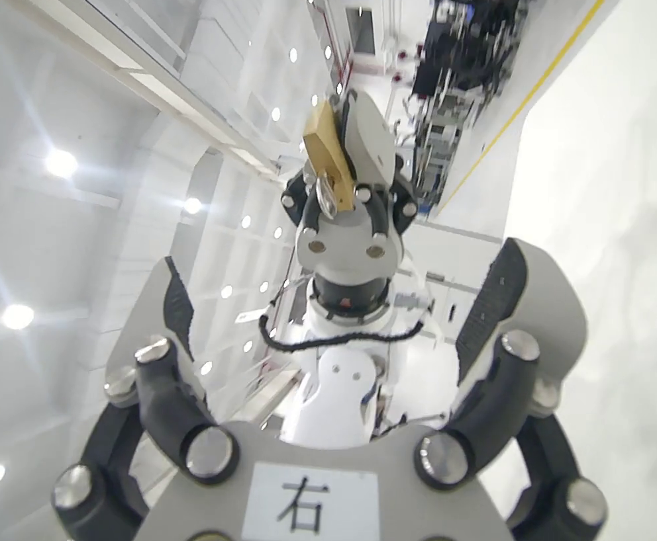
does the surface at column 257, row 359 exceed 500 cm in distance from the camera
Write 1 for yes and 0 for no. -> 1
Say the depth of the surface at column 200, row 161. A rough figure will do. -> ~491 cm
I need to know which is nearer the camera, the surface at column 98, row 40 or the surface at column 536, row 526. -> the surface at column 536, row 526
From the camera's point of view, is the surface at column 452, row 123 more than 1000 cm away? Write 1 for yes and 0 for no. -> 0
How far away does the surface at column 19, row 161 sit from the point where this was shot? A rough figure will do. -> ~273 cm
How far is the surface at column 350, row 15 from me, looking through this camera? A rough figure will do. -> ~618 cm
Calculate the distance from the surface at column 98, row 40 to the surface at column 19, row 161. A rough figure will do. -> ~143 cm
